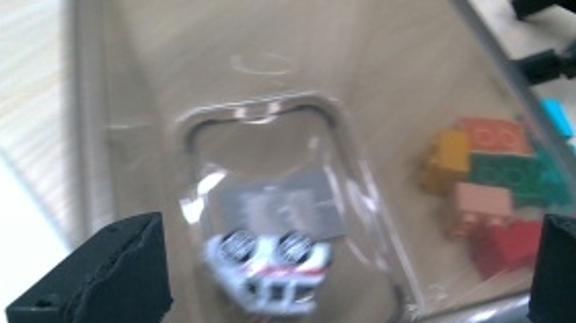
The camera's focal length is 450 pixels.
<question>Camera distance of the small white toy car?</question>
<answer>22.1 centimeters</answer>
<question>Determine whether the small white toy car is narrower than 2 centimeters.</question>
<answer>no</answer>
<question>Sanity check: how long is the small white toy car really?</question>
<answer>5.6 centimeters</answer>
